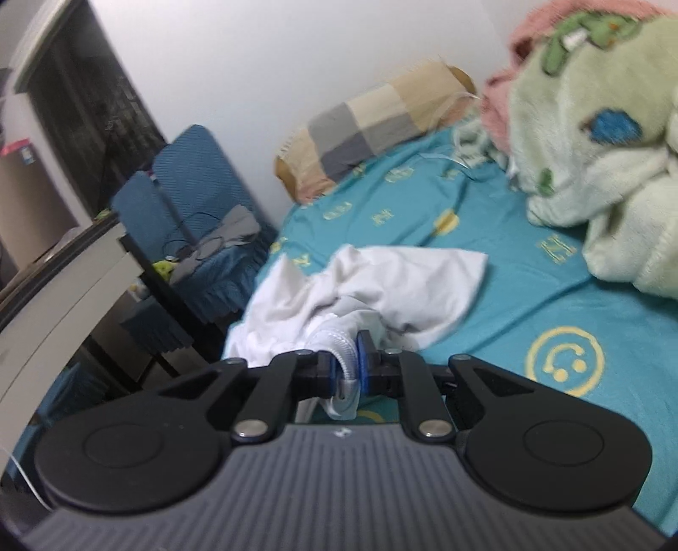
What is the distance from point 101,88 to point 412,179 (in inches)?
69.90

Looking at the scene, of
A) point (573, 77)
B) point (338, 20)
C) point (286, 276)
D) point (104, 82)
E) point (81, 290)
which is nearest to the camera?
point (573, 77)

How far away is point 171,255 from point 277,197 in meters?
0.569

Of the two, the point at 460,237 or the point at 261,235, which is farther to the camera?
the point at 261,235

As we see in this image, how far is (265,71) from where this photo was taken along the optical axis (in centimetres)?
110.9

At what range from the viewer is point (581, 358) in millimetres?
203

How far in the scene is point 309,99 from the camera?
1.161 m

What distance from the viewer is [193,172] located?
50.94 inches

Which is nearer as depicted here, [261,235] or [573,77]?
[573,77]

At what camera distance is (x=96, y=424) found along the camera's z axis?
0.152 feet

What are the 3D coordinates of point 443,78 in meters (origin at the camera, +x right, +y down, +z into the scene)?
(0.344, -0.653, 0.936)

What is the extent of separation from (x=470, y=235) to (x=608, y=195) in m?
0.227

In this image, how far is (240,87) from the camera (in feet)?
3.759

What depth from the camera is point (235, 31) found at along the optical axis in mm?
1009

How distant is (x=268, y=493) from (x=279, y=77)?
1.370 meters

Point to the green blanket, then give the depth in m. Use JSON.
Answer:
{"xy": [593, 140], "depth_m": 0.213}

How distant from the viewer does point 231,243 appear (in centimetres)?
107.3

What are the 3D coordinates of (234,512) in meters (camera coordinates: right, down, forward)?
(-0.017, 0.038, 0.035)
